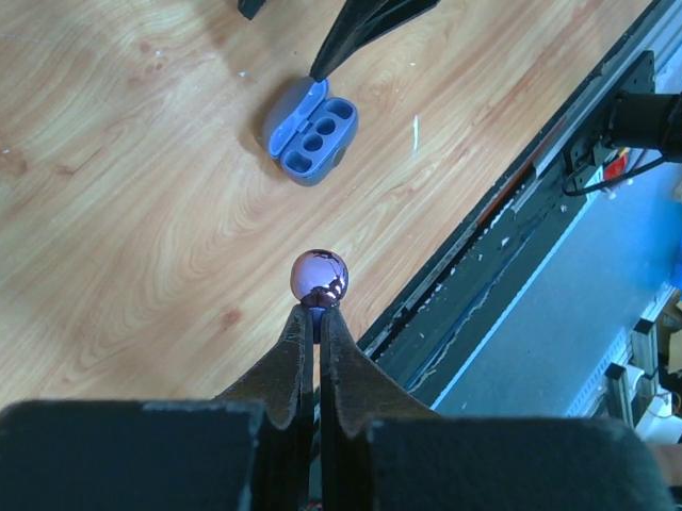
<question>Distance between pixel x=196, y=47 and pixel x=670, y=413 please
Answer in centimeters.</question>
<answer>117.4</answer>
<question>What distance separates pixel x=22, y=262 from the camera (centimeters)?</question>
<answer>23.4</answer>
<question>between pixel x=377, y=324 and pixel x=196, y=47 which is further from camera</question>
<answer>pixel x=377, y=324</answer>
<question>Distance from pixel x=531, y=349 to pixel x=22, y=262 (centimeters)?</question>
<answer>59.0</answer>
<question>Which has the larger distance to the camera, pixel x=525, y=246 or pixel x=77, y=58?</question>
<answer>pixel x=525, y=246</answer>
